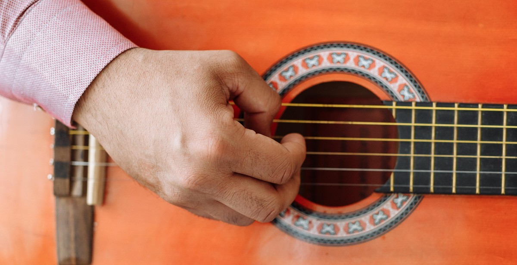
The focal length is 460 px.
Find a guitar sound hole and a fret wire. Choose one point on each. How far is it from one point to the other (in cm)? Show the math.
Guitar sound hole: pixel (341, 149), depth ≈ 32.1 cm
Fret wire: pixel (392, 174), depth ≈ 30.2 cm
Gap across the image ≈ 3.4 cm
Depth gap = 32.1 − 30.2 = 1.9 cm
Distance = √(gap across the image² + depth gap²) = √(3.4² + 1.9²) = 3.9 cm
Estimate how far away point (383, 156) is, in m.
0.313
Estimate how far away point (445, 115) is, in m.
0.299
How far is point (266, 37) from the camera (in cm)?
30.1
